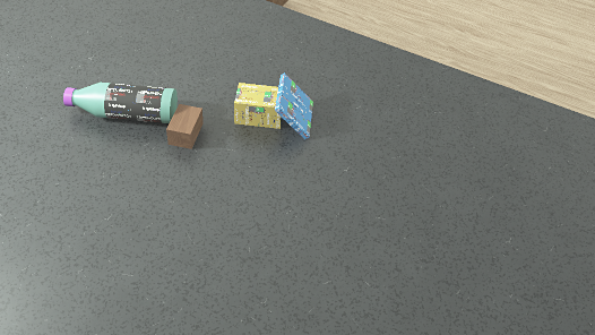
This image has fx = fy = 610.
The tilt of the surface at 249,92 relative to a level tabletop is 0°.
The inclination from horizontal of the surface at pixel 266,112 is 89°.
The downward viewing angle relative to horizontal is 50°.
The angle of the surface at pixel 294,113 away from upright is 42°.
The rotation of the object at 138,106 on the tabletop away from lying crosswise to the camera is 4°.
